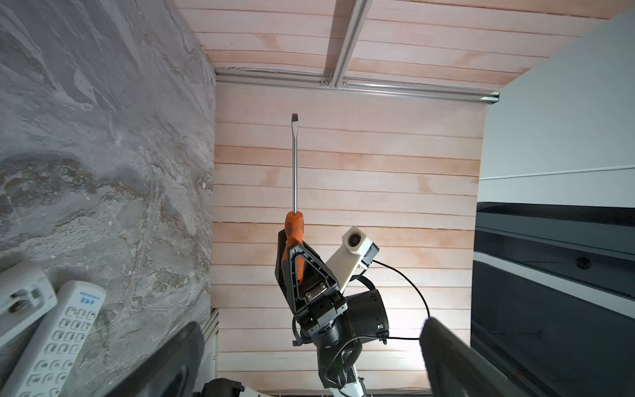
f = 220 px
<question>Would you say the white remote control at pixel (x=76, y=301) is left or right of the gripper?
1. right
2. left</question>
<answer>2</answer>
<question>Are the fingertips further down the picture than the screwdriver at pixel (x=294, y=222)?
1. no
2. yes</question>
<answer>2</answer>
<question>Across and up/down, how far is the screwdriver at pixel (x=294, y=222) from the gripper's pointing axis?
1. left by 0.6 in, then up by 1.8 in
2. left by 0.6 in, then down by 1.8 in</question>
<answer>2</answer>
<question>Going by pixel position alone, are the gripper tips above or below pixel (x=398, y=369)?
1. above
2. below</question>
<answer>1</answer>
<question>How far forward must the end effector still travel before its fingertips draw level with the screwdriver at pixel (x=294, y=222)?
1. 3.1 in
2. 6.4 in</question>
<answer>2</answer>
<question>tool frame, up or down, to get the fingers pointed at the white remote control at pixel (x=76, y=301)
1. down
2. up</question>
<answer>1</answer>
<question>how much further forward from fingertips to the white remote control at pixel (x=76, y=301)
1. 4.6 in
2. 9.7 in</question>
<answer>1</answer>
